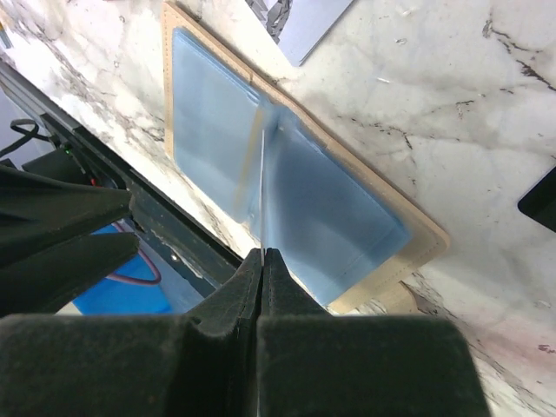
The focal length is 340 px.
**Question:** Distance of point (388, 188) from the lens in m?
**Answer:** 0.129 metres

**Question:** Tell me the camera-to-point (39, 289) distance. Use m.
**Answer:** 0.143 metres

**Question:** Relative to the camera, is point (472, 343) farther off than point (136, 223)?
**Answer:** No

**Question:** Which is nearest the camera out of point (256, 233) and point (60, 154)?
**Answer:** Point (256, 233)

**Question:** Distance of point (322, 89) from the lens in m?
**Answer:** 0.125 metres

